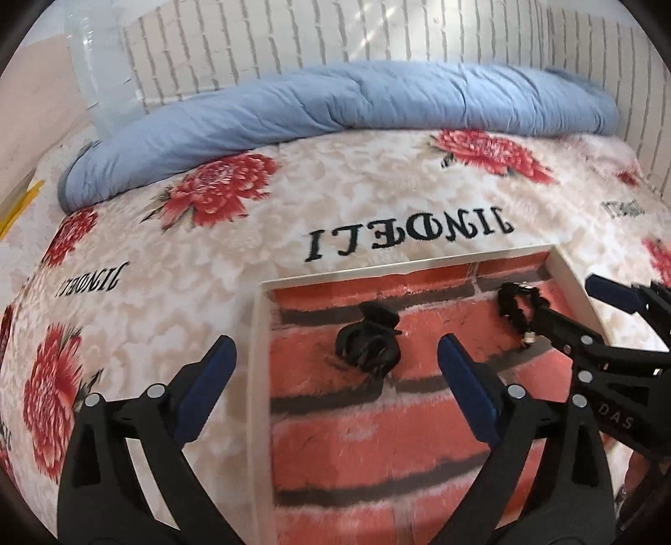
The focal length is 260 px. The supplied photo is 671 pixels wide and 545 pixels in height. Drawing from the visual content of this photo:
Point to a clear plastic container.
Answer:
(100, 71)

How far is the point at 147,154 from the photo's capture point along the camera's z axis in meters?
0.480

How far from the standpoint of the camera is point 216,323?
240mm

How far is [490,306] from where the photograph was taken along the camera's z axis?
0.727ft

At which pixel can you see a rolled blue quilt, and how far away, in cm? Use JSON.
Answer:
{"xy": [335, 100], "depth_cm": 48.3}

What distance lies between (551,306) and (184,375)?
321mm

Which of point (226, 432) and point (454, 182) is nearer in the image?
point (226, 432)

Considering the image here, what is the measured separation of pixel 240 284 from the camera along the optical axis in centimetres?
27.3

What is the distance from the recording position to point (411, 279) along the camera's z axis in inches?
9.44

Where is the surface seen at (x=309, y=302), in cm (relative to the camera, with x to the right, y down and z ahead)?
(-2.4, 3.3, 24.1)

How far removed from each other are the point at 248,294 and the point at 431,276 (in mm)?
188

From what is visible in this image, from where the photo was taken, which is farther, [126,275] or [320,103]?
[320,103]

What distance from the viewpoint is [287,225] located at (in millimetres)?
335

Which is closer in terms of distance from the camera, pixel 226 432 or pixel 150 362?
pixel 226 432

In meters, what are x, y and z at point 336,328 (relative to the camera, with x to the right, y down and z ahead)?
(0.001, 0.054, 0.225)

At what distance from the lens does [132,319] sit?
9.87 inches

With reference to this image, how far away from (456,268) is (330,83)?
51.3 centimetres

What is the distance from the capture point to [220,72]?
0.687 metres

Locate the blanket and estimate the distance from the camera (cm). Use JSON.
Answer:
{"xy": [335, 196], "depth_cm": 36.6}

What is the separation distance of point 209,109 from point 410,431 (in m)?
0.713
